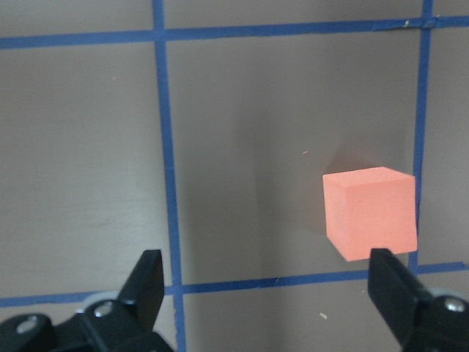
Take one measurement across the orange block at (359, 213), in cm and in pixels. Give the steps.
True size ≈ 7.9 cm
Edge pixels: (325, 216), (414, 210)
Apparent size = √((414 - 325)² + (216 - 210)²) = 89 px
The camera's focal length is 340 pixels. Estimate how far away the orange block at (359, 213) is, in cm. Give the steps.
Distance from the camera = focal length × true size / apparent size = 340 × 7.9 / 89 = 30.2 cm
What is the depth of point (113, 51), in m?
0.30
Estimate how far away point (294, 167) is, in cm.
32.9
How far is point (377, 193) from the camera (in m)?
0.28
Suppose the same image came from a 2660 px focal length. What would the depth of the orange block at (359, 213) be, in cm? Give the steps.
Distance from the camera = focal length × true size / apparent size = 2660 × 7.9 / 89 = 236.1 cm
